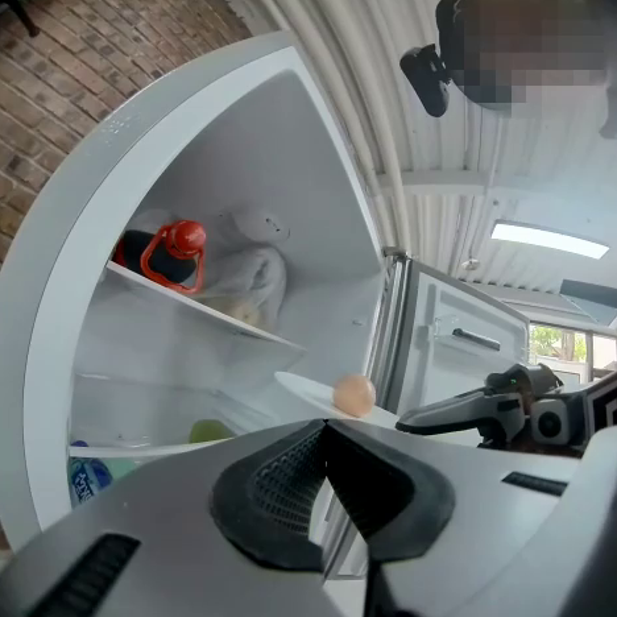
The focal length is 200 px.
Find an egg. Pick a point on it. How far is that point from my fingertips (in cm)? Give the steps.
Where the fingertips would meet: pixel (341, 414), depth ≈ 11.0 cm
Egg: pixel (353, 394), depth ≈ 17.7 cm
Ahead = object depth - fingertip depth = 17.7 - 11.0 = 6.7 cm
Right of the fingertips ≈ 1.6 cm
Down from the fingertips ≈ 1.4 cm
Total distance = sqrt(ahead^2 + right^2 + down^2) = sqrt(6.7^2 + 1.6^2 + 1.4^2) = 7.0 cm
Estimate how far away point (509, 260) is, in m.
1.976
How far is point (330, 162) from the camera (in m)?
0.220
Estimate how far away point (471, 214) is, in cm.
160.6
